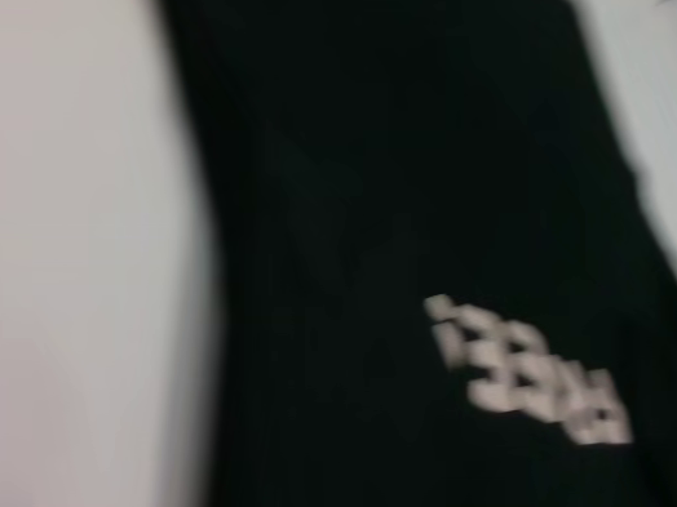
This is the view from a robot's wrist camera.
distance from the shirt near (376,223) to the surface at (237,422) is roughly 139mm
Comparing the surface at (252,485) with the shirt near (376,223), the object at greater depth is the shirt near (376,223).
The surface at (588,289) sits 512mm from the camera.
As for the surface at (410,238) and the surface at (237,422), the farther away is the surface at (410,238).
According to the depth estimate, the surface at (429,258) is 387mm from the camera.
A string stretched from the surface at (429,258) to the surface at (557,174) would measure 210mm.
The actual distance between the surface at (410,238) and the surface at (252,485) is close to 166mm.
